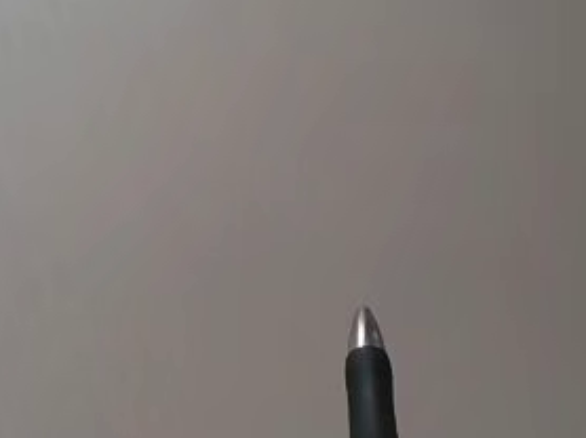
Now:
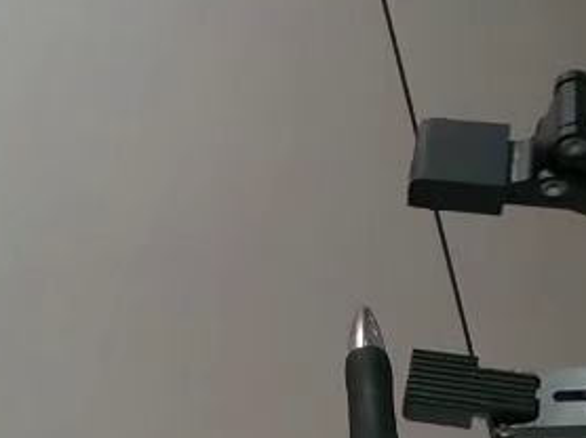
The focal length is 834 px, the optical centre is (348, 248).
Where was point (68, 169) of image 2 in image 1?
[317, 126]
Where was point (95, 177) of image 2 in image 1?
[341, 134]
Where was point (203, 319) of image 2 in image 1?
[440, 270]
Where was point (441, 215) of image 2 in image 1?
out of view
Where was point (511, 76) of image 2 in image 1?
out of view
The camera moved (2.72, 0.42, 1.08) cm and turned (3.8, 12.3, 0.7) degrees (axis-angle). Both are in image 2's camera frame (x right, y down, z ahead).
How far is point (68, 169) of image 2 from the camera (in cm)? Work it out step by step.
Match in image 1: (317, 126)
Lens distortion: small
With the camera's turn undone = (317, 126) rotated by (-3.8, -12.3, -0.7) degrees = (133, 181)
Parallax in x = 133 - 68 = 65 px
Pixels from centre = 133 - 348 = -215 px
Depth = (focal length * move right - pixels from centre * move ahead) / parallax = (834 * 2.72 - (-215) * 1.08) / 65 = (2268.48 - (-232.2)) / 65 = 2500.68 / 65 = 38.5 cm
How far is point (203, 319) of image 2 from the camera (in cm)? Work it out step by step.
Match in image 1: (440, 270)
Lens distortion: small
With the camera's turn undone = (440, 270) rotated by (-3.8, -12.3, -0.7) degrees = (261, 326)
Parallax in x = 261 - 203 = 58 px
Pixels from centre = 261 - 348 = -87 px
Depth = (focal length * move right - pixels from centre * move ahead) / parallax = (834 * 2.72 - (-87) * 1.08) / 58 = (2268.48 - (-93.96)) / 58 = 2362.44 / 58 = 40.7 cm
